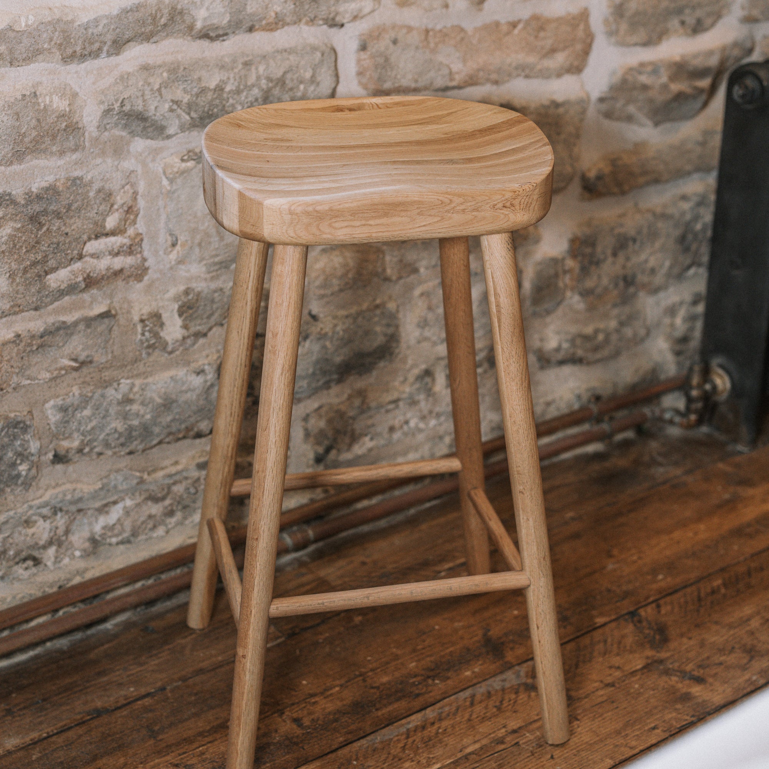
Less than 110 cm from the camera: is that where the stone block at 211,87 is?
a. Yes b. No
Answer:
b
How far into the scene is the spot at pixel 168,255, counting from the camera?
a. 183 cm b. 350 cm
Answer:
a
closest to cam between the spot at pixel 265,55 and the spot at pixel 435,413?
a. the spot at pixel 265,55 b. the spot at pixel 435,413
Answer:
a
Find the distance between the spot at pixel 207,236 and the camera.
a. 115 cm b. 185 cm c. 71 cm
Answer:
b
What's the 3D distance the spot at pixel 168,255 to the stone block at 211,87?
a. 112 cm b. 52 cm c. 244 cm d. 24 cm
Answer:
d
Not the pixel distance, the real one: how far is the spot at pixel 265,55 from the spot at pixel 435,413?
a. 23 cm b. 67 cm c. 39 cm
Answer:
b
